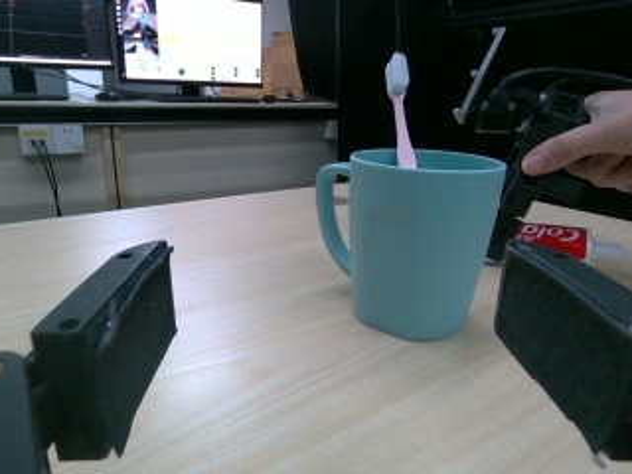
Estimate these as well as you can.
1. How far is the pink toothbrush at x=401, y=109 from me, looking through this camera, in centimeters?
29.3
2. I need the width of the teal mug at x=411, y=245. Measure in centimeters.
10.7
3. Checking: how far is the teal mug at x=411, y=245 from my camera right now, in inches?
8.9
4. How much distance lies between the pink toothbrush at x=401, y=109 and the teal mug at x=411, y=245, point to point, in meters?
0.114
